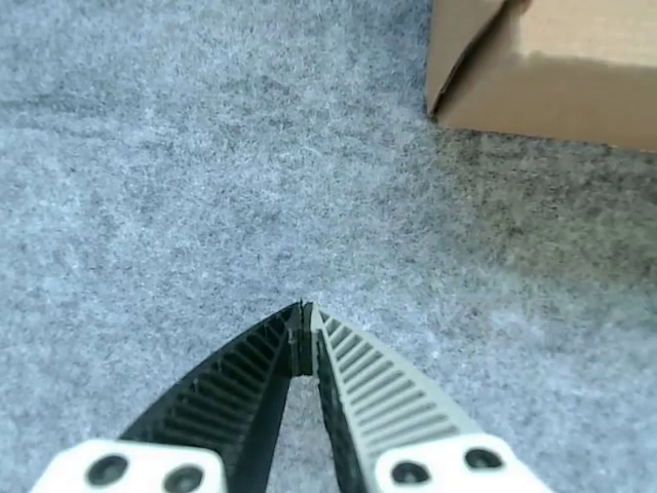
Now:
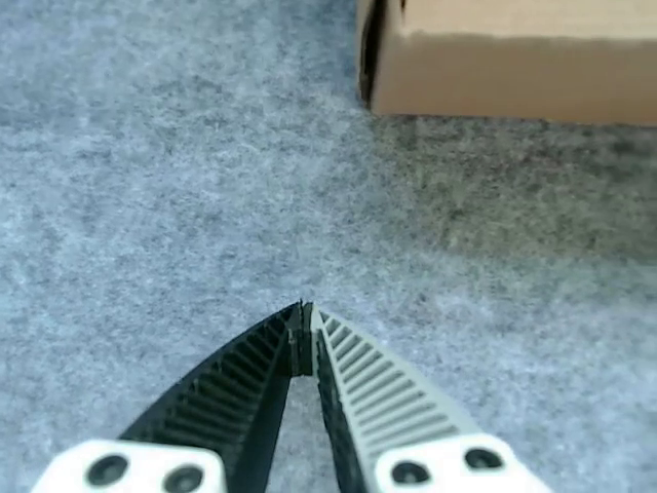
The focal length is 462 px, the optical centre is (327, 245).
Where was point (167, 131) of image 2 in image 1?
[231, 129]
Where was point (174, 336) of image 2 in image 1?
[223, 332]
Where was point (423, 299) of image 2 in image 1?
[475, 313]
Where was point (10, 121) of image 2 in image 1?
[75, 107]
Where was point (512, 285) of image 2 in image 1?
[565, 306]
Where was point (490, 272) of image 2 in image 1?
[543, 292]
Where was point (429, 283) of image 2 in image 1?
[483, 299]
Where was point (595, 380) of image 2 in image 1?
[641, 407]
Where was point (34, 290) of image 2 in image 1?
[87, 275]
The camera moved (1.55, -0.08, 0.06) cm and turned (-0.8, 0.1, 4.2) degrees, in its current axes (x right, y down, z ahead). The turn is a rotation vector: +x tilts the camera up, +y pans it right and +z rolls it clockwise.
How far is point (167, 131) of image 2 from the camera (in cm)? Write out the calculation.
In image 1: (231, 129)
Lens distortion: small
Without the rotation = (231, 129) rotated by (0.8, -0.1, -4.2) degrees = (221, 129)
Disparity in x = 221 - 167 = 54 px
Pixels from centre = 221 - 327 = -106 px
Depth = (focal length * move right - pixels from centre * move ahead) / disparity = (462 * 1.55 - (-106) * 0.06) / 54 = (716.1 - (-6.36)) / 54 = 722.46 / 54 = 13.4 cm
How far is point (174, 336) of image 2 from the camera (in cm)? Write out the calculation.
In image 1: (223, 332)
Lens distortion: small
Without the rotation = (223, 332) rotated by (0.8, -0.1, -4.2) degrees = (229, 333)
Disparity in x = 229 - 174 = 55 px
Pixels from centre = 229 - 327 = -98 px
Depth = (focal length * move right - pixels from centre * move ahead) / disparity = (462 * 1.55 - (-98) * 0.06) / 55 = (716.1 - (-5.88)) / 55 = 721.98 / 55 = 13.1 cm
